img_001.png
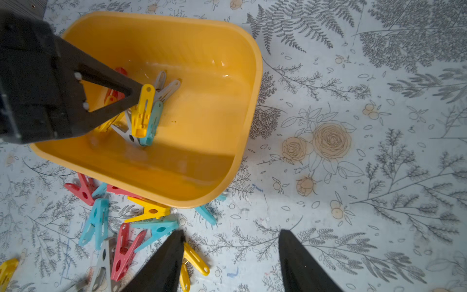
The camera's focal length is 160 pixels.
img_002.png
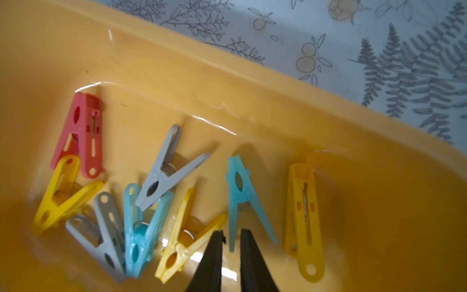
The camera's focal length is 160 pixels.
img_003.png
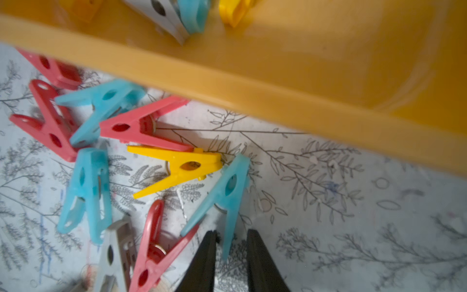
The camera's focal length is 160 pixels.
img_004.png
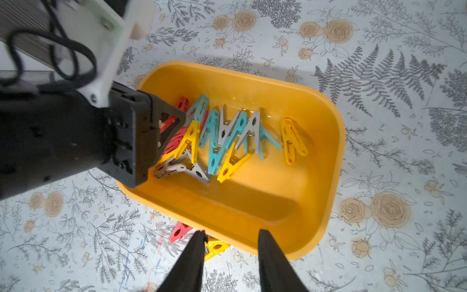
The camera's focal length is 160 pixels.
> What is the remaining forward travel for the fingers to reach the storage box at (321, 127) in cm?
~12.0 cm
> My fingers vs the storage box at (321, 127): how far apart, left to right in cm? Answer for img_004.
10.5 cm to the right
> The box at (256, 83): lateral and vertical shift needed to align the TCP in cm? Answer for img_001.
2.0 cm to the right, then 7.0 cm up
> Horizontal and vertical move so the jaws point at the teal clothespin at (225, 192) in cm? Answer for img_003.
0.4 cm to the left, then 2.4 cm up
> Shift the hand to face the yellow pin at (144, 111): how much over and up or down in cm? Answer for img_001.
11.0 cm to the left, then 3.3 cm up
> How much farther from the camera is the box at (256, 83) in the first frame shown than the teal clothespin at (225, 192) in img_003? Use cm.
4.6 cm
